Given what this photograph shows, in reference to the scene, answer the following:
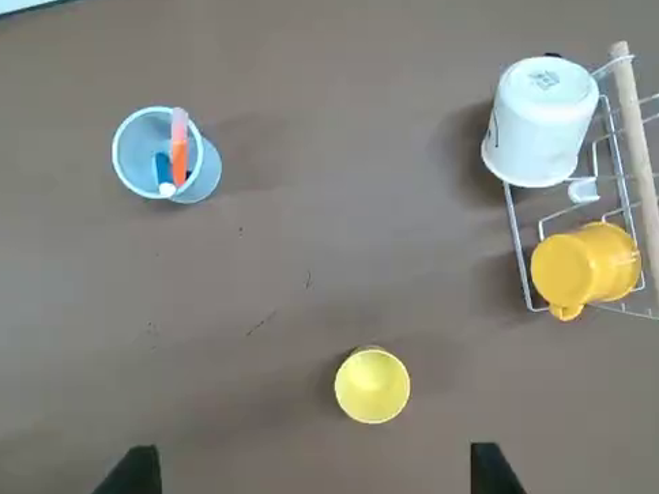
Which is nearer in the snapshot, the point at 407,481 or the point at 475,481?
the point at 475,481

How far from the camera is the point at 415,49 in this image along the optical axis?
606mm

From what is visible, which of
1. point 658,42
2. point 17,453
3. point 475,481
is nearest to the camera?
point 475,481

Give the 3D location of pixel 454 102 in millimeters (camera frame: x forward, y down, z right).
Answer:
(605, -166, 143)

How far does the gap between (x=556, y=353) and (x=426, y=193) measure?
0.786 ft

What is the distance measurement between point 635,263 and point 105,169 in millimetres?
571

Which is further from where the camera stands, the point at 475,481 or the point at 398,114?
the point at 398,114

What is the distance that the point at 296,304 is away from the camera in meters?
0.62

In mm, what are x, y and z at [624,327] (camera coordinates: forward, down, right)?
(596, 93, 343)

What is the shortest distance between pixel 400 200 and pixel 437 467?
0.32m

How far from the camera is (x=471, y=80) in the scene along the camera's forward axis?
0.60m

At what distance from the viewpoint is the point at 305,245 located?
615 mm

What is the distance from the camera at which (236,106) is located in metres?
0.62

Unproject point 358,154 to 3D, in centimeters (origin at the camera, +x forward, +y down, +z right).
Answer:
(61.1, -10.7, 3.4)

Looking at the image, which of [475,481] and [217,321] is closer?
[475,481]

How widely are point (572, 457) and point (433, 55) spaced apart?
0.50m

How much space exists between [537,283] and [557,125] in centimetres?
14.3

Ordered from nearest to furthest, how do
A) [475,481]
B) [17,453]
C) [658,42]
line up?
[475,481] → [658,42] → [17,453]

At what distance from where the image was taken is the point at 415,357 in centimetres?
60.9

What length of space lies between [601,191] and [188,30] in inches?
20.09

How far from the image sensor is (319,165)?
24.13 inches

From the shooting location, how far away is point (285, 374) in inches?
24.29

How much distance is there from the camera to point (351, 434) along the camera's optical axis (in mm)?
613
